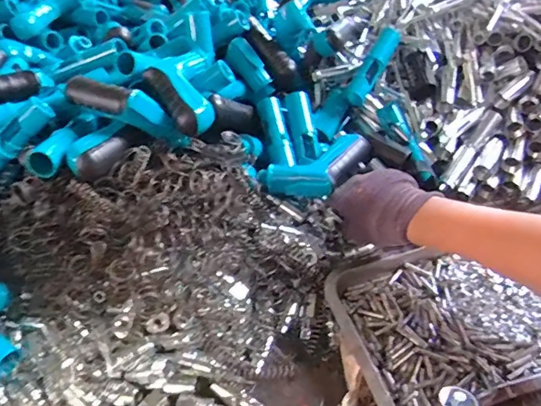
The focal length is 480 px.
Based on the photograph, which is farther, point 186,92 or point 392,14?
point 392,14

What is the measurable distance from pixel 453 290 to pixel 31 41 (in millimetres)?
727

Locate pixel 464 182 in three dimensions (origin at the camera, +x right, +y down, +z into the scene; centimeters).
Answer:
(25.7, -2.8, 63.3)

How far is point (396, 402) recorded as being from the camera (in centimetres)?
43.4

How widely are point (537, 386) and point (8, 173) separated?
58.8 centimetres

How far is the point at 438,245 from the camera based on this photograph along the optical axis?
1.480 ft

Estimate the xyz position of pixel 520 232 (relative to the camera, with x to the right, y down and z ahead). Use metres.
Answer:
(0.217, 0.025, 0.414)

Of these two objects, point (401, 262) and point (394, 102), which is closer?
point (401, 262)

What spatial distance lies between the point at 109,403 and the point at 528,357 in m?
0.397

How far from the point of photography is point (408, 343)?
0.462m

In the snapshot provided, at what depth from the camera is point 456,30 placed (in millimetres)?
712

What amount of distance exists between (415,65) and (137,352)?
0.515m

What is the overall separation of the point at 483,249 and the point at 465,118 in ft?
1.007

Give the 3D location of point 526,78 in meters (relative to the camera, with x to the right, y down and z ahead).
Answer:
(0.363, -0.177, 0.671)

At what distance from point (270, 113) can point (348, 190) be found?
158 millimetres

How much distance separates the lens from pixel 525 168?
639mm

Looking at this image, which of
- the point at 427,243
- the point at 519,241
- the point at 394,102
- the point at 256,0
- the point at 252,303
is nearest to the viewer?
the point at 519,241

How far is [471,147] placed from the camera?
0.659 metres

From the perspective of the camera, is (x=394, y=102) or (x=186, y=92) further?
(x=394, y=102)

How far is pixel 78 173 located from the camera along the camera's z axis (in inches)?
18.97

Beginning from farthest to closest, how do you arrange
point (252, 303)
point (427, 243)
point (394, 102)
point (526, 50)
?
point (526, 50) → point (394, 102) → point (252, 303) → point (427, 243)

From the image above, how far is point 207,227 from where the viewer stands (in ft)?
1.664

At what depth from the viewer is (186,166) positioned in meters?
0.500
